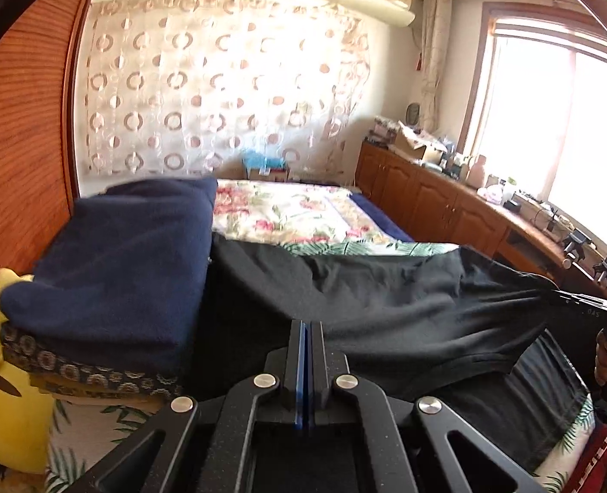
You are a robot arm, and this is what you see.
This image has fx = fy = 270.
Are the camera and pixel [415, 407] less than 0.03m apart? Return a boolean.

False

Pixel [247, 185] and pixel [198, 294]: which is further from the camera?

Pixel [247, 185].

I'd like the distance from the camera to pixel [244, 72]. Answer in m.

1.57m.

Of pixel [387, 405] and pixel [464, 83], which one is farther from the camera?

Pixel [464, 83].

